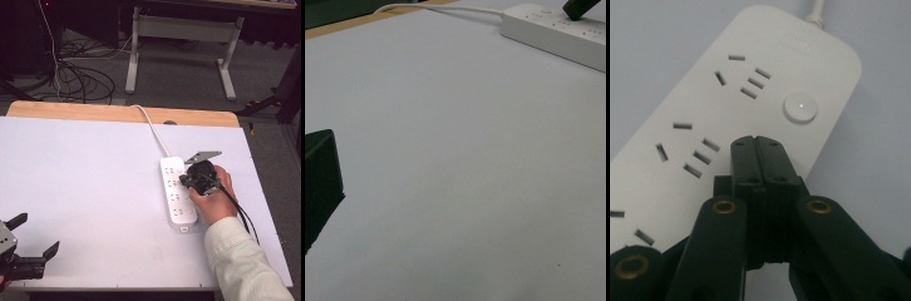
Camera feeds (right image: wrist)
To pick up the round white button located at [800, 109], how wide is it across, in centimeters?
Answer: 1.4 cm.
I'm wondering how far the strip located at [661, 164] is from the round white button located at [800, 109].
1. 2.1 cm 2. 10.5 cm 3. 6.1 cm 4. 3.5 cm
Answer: 3.
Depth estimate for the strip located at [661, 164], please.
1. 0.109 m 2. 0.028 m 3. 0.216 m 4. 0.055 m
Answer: 1.
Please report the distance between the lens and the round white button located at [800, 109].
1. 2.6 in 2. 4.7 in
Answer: 2.
